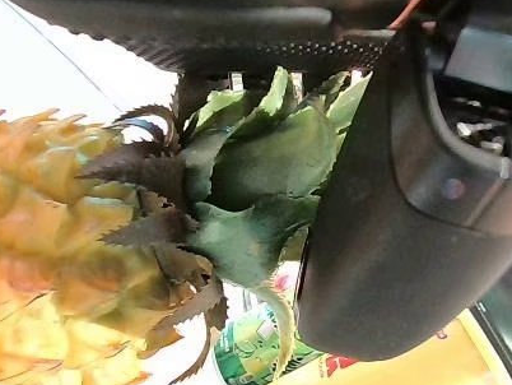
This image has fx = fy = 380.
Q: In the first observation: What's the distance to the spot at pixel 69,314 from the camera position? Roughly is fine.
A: 84 millimetres
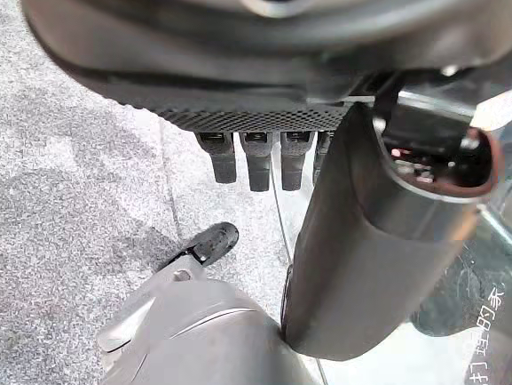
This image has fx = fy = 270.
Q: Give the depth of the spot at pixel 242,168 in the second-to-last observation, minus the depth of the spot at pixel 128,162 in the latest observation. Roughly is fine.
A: -504 millimetres
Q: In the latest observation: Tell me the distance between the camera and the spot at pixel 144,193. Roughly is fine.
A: 589 millimetres
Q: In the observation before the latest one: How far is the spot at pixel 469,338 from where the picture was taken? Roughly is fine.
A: 201 millimetres
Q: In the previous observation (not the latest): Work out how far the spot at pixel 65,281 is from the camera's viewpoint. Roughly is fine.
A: 83 millimetres
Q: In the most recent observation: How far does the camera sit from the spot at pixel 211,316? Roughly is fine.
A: 137 millimetres
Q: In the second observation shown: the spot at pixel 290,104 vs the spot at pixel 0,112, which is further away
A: the spot at pixel 0,112
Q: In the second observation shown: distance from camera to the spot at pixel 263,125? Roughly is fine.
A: 91 millimetres
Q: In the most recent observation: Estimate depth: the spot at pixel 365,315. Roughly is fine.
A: 65 millimetres
